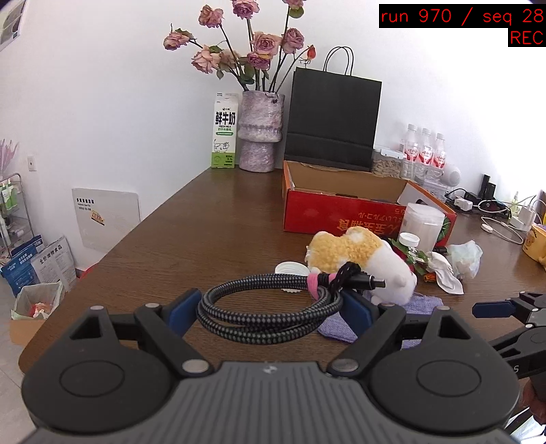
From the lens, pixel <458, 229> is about 0.522 meters away.
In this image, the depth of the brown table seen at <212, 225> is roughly 0.413 meters.
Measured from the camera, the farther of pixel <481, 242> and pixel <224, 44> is pixel <224, 44>.
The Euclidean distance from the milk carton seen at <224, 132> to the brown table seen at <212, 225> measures 0.419 meters.
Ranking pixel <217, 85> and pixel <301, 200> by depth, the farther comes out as pixel <217, 85>.
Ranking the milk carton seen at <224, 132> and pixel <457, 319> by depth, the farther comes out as the milk carton seen at <224, 132>.
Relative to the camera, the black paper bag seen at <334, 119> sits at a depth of 0.663 meters.
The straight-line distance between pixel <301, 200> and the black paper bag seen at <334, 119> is 0.407 meters.
